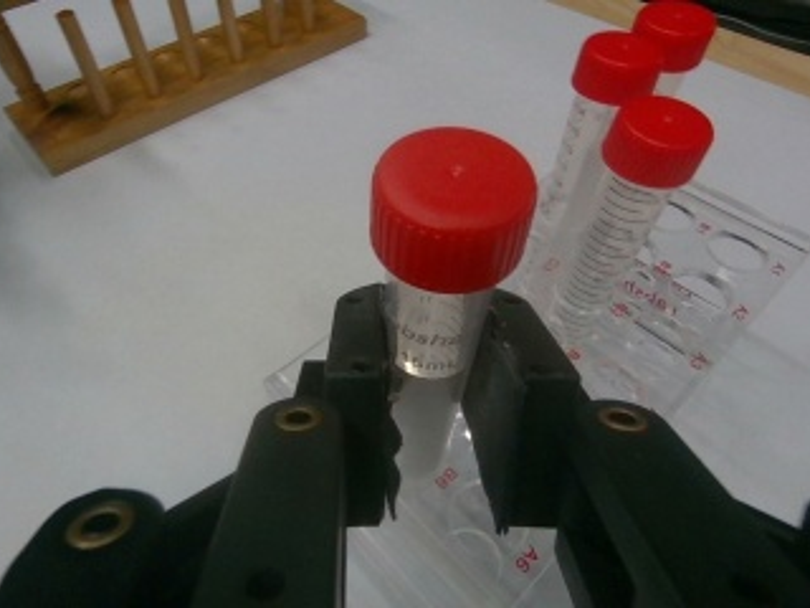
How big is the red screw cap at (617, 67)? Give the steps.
True size ≈ 1.9 cm
Edges: (582, 56), (654, 80)
Size in pixels = √((654 - 582)² + (80 - 56)²) = 76 px
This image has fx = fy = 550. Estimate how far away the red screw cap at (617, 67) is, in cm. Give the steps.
Depth = focal length · true size / size in pixels = 550 · 1.9 / 76 = 13.8 cm
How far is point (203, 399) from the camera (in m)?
0.223
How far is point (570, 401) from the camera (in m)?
0.072
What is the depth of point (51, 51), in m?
0.412
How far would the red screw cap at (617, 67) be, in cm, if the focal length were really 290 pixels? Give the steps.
Depth = focal length · true size / size in pixels = 290 · 1.9 / 76 = 7.2 cm
